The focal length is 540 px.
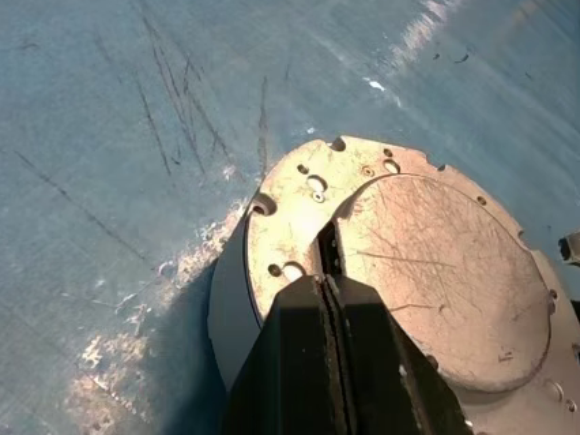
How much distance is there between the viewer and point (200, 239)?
0.505ft

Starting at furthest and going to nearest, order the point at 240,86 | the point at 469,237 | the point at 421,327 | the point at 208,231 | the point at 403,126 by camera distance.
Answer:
the point at 403,126 > the point at 240,86 > the point at 208,231 > the point at 469,237 > the point at 421,327

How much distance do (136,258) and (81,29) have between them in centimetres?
9.1

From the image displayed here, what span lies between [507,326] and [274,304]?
64 mm

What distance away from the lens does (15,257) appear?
0.12 m

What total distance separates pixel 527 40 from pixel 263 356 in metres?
0.45

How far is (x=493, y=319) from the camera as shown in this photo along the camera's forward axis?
122 millimetres

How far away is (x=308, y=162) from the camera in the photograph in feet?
0.44

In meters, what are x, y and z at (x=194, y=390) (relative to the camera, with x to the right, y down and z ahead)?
(-0.023, 0.041, 0.126)

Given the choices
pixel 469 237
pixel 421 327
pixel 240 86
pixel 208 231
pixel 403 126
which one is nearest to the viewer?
pixel 421 327

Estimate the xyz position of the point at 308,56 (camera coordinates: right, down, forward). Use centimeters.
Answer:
(0.8, -7.4, 24.7)

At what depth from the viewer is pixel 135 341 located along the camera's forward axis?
12.5 cm

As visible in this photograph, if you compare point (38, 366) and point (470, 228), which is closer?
point (38, 366)

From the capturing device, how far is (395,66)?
0.29 m

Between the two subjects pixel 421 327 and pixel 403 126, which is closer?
pixel 421 327

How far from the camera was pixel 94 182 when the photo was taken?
5.74 inches

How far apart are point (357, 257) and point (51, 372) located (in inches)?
2.74

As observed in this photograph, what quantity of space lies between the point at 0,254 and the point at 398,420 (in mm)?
99

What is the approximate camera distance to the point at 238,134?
190 mm

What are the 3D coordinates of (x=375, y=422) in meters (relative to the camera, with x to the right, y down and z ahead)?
(0.010, 0.024, 0.062)

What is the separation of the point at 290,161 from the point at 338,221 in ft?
0.08

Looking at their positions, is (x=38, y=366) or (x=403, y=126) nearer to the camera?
(x=38, y=366)

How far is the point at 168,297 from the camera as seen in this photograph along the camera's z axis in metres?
0.14
